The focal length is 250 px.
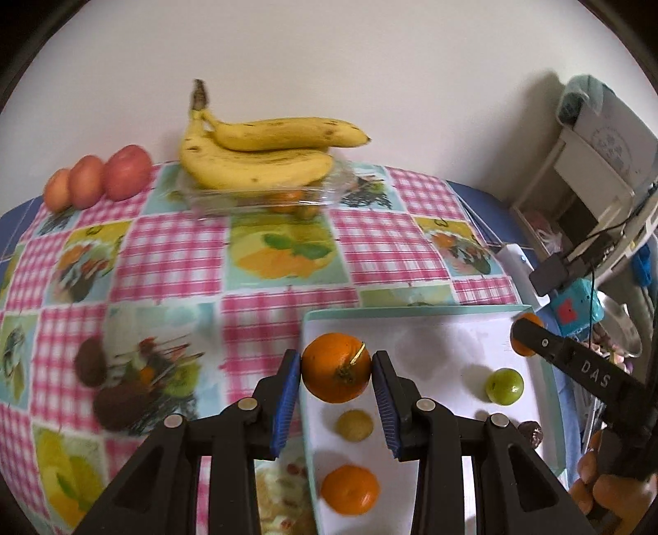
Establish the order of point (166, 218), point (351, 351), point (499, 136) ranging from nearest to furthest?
point (351, 351) < point (166, 218) < point (499, 136)

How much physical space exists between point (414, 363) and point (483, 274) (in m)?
0.17

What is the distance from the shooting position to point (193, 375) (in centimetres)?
16.9

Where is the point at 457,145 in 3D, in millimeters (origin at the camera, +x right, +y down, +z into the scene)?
(236, -274, 383)

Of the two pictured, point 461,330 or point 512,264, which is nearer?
point 461,330

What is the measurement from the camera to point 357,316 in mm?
203

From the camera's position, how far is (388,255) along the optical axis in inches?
10.69

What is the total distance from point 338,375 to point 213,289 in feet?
0.50

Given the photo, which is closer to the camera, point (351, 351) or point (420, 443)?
point (420, 443)

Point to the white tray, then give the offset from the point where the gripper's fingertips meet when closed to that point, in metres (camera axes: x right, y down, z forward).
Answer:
(411,320), offset (0.072, -0.006, 0.093)

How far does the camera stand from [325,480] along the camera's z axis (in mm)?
131

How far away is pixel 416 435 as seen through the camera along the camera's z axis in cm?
6.3

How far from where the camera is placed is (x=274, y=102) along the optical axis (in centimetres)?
27.9

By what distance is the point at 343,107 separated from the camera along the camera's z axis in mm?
304

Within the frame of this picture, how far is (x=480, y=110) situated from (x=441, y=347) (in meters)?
0.43

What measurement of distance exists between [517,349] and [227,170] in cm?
29.7

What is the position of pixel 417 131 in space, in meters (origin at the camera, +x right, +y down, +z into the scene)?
(0.144, -0.270, 0.353)

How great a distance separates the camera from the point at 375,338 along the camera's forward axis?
0.707 feet
